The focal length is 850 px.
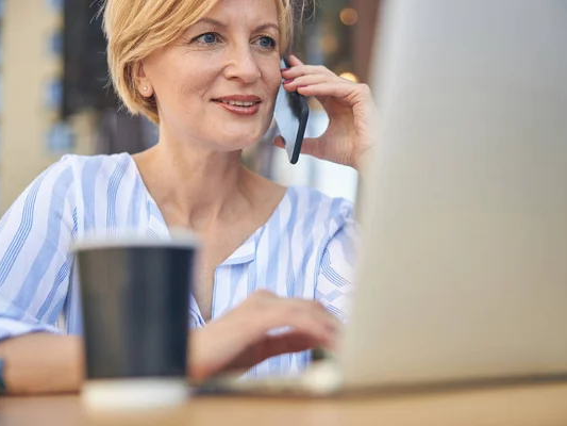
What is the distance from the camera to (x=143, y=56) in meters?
1.53

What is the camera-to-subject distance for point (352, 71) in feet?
15.5

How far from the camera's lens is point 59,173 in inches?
57.4

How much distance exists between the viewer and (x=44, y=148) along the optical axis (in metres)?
8.53

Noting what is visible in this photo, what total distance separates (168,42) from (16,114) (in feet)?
25.1

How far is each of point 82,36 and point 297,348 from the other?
13.7ft

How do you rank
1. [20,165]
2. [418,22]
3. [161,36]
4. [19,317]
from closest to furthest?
[418,22] → [19,317] → [161,36] → [20,165]

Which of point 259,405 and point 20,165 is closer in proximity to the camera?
point 259,405

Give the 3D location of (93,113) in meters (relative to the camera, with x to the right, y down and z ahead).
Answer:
(-1.27, -0.67, 5.67)

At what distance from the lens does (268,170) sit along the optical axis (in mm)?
5022

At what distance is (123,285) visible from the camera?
56 cm

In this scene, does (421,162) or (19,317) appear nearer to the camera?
(421,162)

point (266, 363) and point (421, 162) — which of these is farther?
point (266, 363)

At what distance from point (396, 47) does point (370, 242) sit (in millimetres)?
114

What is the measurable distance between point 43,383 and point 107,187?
734 millimetres

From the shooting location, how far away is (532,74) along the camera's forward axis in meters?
0.55

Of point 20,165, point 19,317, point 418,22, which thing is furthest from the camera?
point 20,165

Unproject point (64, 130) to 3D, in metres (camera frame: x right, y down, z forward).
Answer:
(-1.98, -0.74, 7.66)

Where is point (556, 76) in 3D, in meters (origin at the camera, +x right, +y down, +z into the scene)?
(0.18, -0.09, 0.56)

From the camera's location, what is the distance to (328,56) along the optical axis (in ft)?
18.8

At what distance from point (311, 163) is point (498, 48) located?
4.87 m

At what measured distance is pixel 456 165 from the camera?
510mm

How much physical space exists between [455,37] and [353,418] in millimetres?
231
